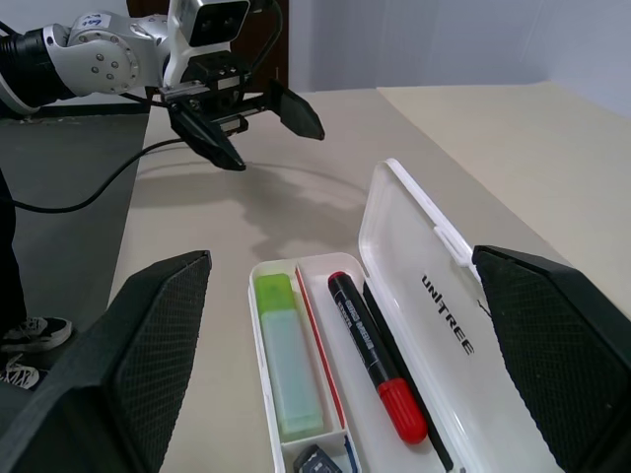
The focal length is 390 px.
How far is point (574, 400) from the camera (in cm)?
6.5
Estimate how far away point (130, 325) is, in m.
0.062
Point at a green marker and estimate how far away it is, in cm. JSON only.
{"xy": [297, 399], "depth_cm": 21.8}
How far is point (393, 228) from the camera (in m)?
0.273
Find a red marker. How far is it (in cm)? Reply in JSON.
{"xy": [392, 389], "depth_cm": 21.6}
